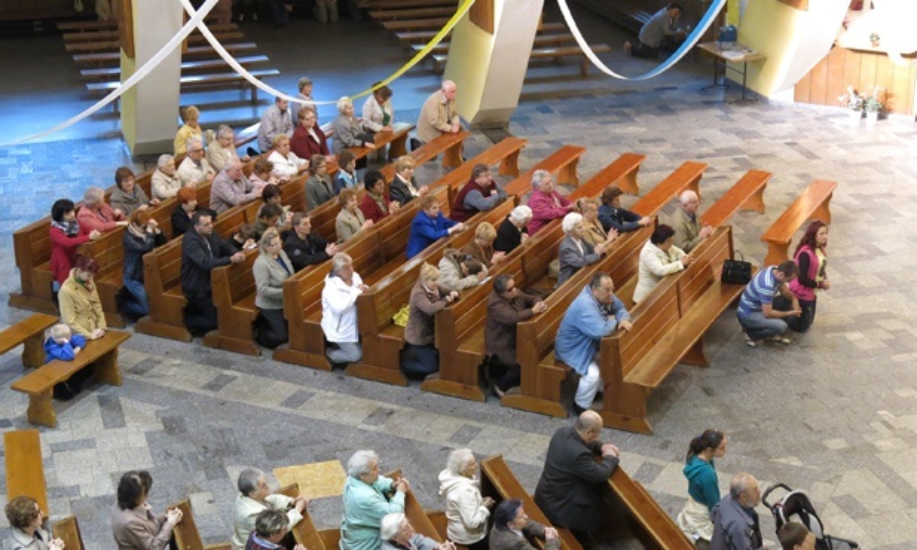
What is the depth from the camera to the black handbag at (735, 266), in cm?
1162.5
